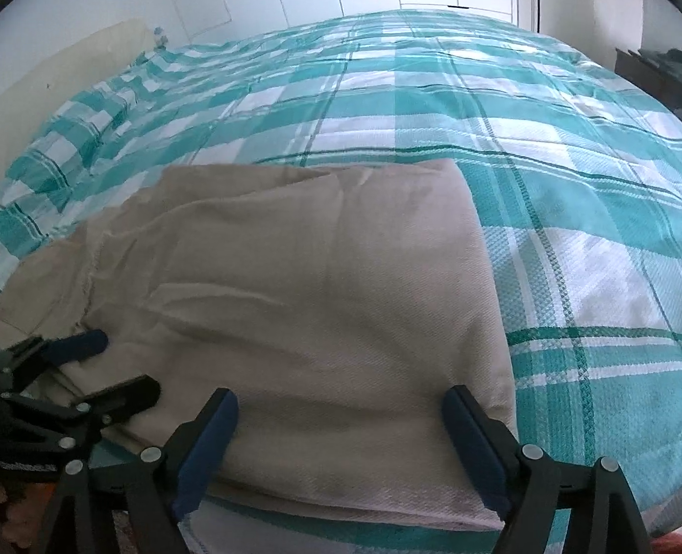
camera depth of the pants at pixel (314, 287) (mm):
143
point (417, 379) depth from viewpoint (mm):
109
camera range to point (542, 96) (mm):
299
